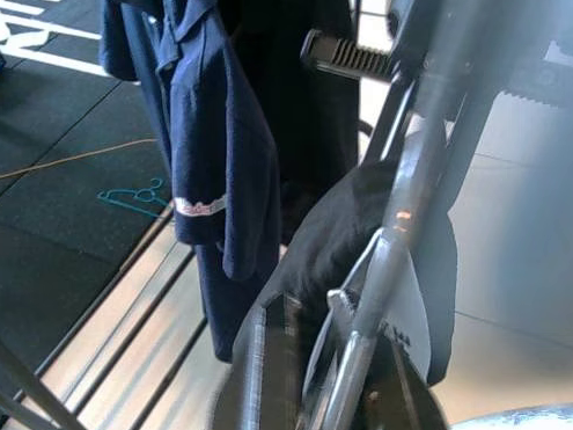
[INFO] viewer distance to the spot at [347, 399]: 7.0cm
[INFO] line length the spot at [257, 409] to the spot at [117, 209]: 125.7cm
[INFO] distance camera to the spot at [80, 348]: 99.6cm
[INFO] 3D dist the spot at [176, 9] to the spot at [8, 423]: 87.3cm
